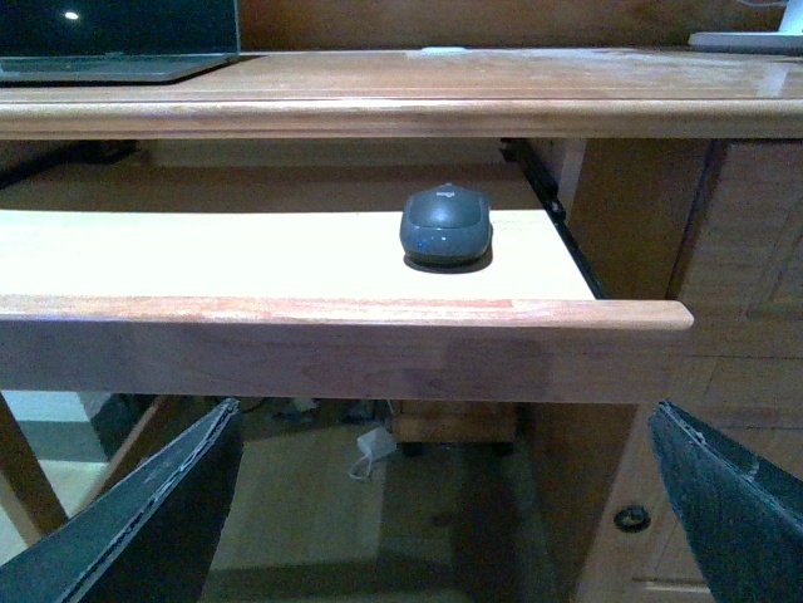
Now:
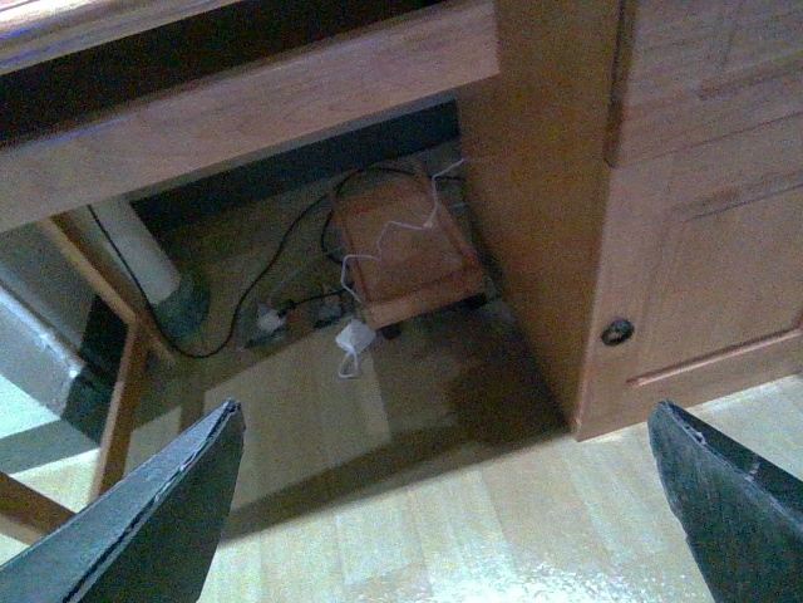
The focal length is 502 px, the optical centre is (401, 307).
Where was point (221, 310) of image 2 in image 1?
hidden
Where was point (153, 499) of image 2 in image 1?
on the gripper
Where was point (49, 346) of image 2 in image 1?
hidden
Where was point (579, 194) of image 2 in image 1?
hidden
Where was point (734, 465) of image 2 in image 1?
on the gripper
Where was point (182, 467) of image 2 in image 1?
on the gripper
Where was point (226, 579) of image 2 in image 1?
hidden
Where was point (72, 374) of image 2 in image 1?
hidden
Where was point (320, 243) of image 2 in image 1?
hidden
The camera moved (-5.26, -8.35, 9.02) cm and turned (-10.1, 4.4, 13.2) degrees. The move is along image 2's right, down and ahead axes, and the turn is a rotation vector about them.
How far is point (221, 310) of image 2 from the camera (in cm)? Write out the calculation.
In image 1: hidden, so can't triangulate
Depth ≈ 120.5 cm
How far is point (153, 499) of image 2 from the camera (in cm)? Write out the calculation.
In image 1: it moves with the camera, so can't triangulate
Depth ≈ 7.1 cm
